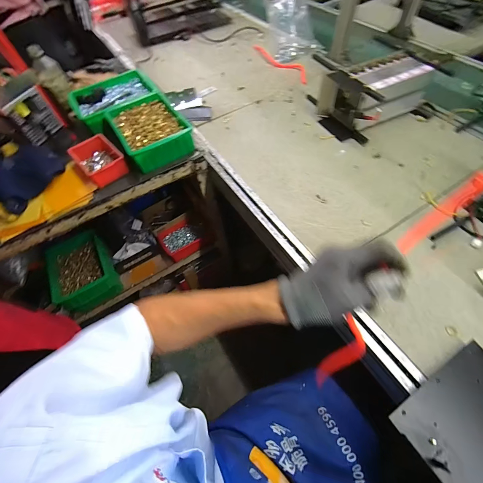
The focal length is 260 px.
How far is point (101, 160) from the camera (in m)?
0.671
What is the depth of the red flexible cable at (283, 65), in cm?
97.1
